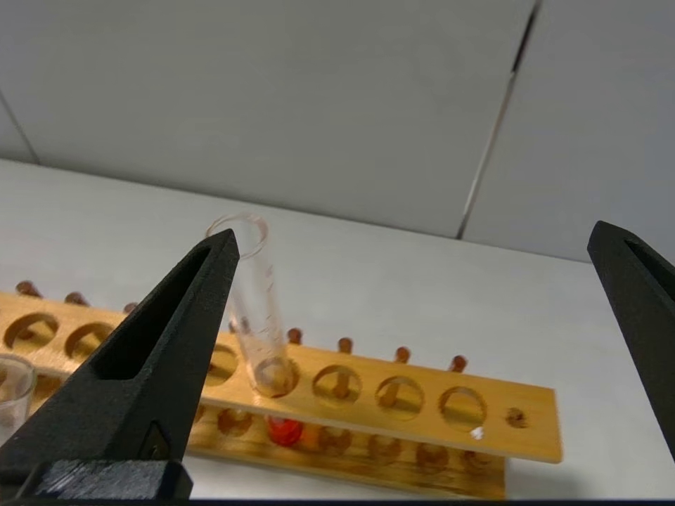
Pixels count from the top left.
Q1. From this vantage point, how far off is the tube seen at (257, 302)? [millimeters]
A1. 155 mm

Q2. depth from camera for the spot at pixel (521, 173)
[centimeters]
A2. 34.1 cm

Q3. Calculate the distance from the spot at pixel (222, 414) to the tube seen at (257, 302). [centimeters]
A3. 15.4 cm

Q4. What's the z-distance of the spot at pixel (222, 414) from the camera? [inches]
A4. 11.0 in

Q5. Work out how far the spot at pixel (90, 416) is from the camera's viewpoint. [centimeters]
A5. 7.4 cm

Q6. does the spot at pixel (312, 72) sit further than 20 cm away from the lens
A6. Yes

